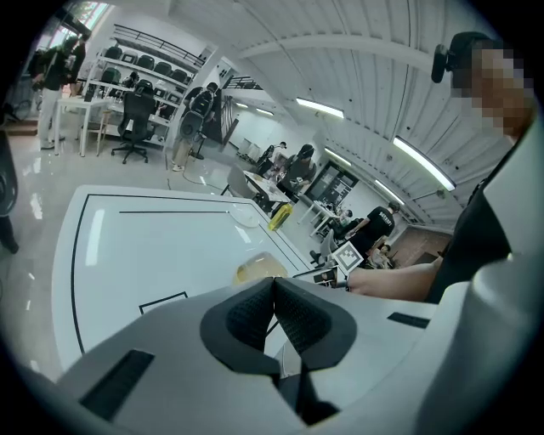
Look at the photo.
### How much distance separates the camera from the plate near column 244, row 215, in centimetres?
Estimated at 58.4 cm.

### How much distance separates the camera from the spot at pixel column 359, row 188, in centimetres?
Estimated at 449.5 cm.

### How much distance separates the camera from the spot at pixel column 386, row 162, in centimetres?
Estimated at 286.9 cm.

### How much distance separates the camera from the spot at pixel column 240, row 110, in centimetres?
Estimated at 474.0 cm.

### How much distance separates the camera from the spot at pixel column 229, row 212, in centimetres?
Estimated at 53.9 cm.

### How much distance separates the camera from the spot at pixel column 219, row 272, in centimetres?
Estimated at 32.1 cm.

